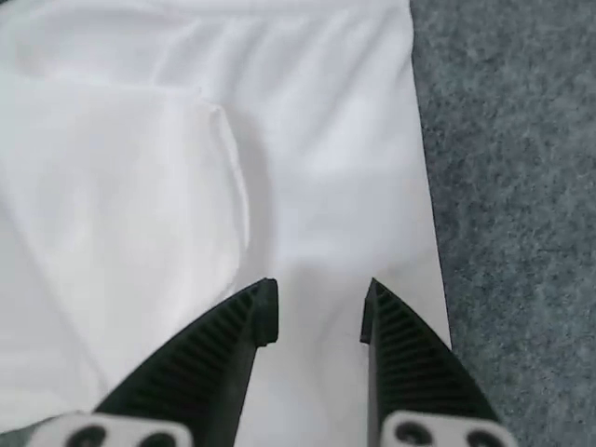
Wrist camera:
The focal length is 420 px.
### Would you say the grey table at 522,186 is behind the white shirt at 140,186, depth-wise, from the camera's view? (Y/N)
Y

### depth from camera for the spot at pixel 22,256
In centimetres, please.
13 centimetres

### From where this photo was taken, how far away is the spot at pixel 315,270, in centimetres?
16 centimetres

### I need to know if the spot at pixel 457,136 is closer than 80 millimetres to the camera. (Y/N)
N

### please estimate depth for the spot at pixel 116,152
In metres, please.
0.13 metres

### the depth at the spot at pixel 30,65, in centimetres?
12 centimetres

